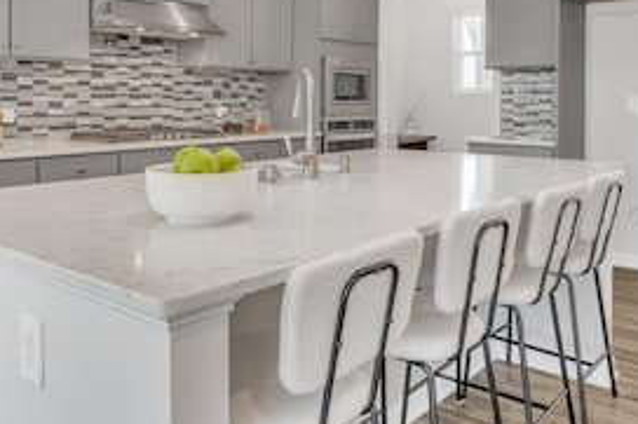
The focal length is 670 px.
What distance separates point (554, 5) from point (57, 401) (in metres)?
4.24

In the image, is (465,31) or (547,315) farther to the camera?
(465,31)

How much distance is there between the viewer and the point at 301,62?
501 cm

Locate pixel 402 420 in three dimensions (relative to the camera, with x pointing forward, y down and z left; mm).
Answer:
(2291, 652, -264)

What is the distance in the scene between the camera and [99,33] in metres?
4.01

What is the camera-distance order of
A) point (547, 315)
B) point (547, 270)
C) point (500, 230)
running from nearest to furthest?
point (500, 230) < point (547, 270) < point (547, 315)

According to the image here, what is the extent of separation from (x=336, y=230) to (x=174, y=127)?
337 cm

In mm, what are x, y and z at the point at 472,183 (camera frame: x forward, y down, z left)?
(2202, -105, -498)

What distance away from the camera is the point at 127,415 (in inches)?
41.9

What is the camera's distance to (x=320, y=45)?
16.3ft

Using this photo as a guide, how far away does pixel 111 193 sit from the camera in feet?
6.20

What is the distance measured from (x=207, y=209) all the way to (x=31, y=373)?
1.51 feet

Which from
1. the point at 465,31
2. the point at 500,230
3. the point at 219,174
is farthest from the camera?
the point at 465,31

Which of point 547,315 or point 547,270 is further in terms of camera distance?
point 547,315

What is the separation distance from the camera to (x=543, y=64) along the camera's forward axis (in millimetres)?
4581

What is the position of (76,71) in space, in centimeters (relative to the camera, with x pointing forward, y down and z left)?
(394, -87, 149)

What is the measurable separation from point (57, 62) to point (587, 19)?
366 centimetres

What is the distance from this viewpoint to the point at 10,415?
1.30m

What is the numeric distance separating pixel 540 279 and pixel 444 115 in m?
4.98

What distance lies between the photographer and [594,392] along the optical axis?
281 centimetres

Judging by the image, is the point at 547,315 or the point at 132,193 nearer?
the point at 132,193

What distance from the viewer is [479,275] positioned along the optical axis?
1760 mm

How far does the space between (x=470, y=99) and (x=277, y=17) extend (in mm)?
2604
